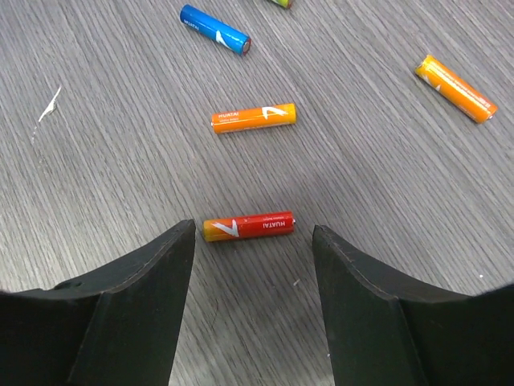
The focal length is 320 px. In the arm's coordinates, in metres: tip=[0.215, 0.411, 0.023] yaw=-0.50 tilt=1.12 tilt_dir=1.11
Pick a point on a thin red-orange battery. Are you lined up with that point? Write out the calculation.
Thin red-orange battery: pixel (270, 224)
Spot straight below the gripper: (252, 230)
Error right in the picture ≈ 0.009 m
Error up in the picture ≈ 0.003 m
Picture right, in the arm's axes = (cos(yaw), sin(yaw)) = (cos(-0.50), sin(-0.50)) = (0.878, -0.479)
Picture up, in the arm's axes = (-sin(yaw), cos(yaw)) = (0.479, 0.878)
Move = error right · picture right + error up · picture up = 0.009 · (0.878, -0.479) + 0.003 · (0.479, 0.878) = (0.009, -0.002) m
Target = tip + move = (0.215, 0.411) + (0.009, -0.002) = (0.224, 0.409) m
Length of the move = √(0.009² + (-0.002)²) = 0.009 m
Lined up (within 0.02 m)? 0.009 < 0.02, so yes
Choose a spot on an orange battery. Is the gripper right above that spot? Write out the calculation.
Orange battery: pixel (442, 78)
Spot straight below the gripper: (252, 230)
Error right in the picture ≈ 0.095 m
Error up in the picture ≈ 0.075 m
Picture right, in the arm's axes = (cos(yaw), sin(yaw)) = (cos(-0.50), sin(-0.50)) = (0.878, -0.479)
Picture up, in the arm's axes = (-sin(yaw), cos(yaw)) = (0.479, 0.878)
Move = error right · picture right + error up · picture up = 0.095 · (0.878, -0.479) + 0.075 · (0.479, 0.878) = (0.119, 0.020) m
Target = tip + move = (0.215, 0.411) + (0.119, 0.020) = (0.334, 0.431) m
Length of the move = √(0.119² + 0.020²) = 0.121 m
Lined up (within 0.02 m)? 0.121 ≥ 0.02, so no
